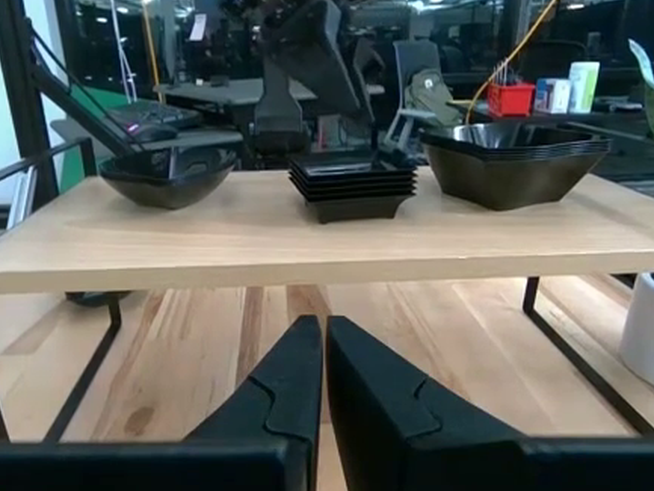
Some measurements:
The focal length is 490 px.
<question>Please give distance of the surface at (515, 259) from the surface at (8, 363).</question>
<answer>about 41.8 centimeters</answer>
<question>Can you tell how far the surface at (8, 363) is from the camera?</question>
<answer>about 40.5 centimeters</answer>
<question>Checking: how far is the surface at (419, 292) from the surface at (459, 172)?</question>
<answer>about 23.2 centimeters</answer>
